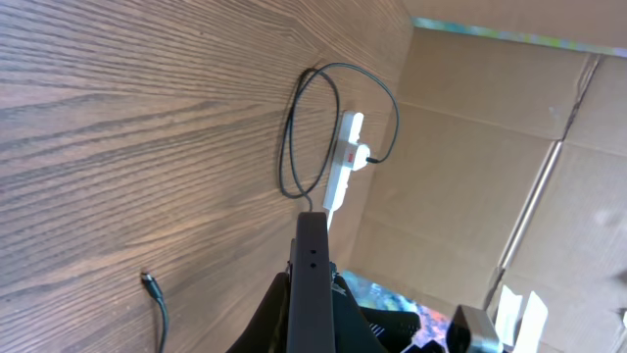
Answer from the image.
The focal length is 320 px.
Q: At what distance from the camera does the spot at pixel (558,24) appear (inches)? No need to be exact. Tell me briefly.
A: The distance between the lens and the spot at pixel (558,24) is 25 inches.
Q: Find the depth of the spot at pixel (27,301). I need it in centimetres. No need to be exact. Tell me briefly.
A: Relative to the camera, the spot at pixel (27,301) sits at a depth of 20 centimetres.
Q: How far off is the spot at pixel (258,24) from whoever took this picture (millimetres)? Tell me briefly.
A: From the lens, the spot at pixel (258,24) is about 317 millimetres away.
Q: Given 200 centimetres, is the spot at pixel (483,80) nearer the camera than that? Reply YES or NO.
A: YES
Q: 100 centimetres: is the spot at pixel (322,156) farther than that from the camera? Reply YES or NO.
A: NO
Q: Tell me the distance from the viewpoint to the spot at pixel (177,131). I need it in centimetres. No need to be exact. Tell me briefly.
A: The spot at pixel (177,131) has a depth from the camera of 27 centimetres.
